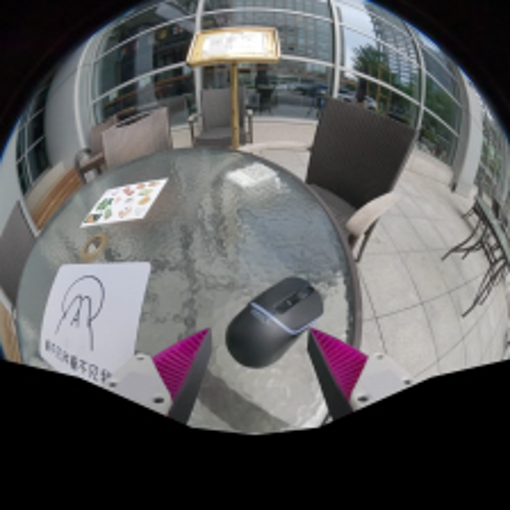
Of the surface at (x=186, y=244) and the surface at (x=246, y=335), the surface at (x=186, y=244) is lower.
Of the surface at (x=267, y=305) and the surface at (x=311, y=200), the surface at (x=311, y=200) is lower.
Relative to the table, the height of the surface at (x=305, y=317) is 3 centimetres.
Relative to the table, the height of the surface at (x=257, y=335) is 3 centimetres.
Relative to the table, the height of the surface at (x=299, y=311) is 3 centimetres.
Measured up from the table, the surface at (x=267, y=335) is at 3 centimetres.
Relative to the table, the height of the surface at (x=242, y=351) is 2 centimetres.
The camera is 21 centimetres above the table.
